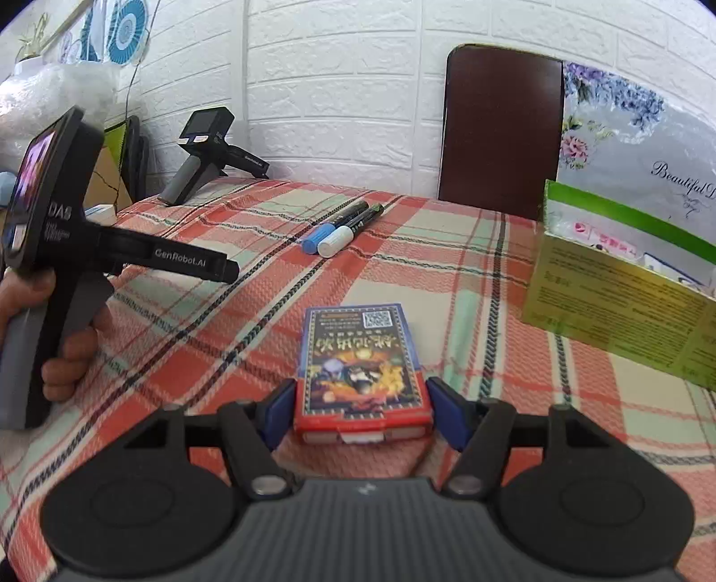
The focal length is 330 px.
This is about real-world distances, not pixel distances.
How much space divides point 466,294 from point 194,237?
287mm

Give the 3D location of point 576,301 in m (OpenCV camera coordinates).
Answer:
(0.138, -0.005, 0.189)

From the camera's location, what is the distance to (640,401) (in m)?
0.152

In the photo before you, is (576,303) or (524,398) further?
(576,303)

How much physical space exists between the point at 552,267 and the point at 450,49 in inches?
15.45

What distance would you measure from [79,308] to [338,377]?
6.36 inches

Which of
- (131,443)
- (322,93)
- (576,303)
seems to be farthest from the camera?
(322,93)

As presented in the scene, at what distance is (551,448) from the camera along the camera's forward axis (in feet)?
0.211

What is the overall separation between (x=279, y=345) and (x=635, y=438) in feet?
0.716

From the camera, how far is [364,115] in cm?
46.5

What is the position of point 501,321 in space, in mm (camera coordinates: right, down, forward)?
(92, 8, 217)

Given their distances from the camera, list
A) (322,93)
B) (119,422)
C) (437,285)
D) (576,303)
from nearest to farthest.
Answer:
1. (119,422)
2. (576,303)
3. (437,285)
4. (322,93)

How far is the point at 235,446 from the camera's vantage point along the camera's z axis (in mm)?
69

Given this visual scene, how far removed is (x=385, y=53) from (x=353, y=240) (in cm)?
33.3

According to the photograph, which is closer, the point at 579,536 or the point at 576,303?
the point at 579,536

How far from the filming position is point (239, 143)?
1.817 feet

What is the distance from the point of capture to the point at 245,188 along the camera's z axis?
1.606ft

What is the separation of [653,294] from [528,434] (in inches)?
6.34

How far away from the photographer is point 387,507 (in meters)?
0.051

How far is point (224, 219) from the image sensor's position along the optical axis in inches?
14.47

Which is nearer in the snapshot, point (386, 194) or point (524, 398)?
point (524, 398)

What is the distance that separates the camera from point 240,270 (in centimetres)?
26.9

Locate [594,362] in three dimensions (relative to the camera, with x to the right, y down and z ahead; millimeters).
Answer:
(150, 35, 181)
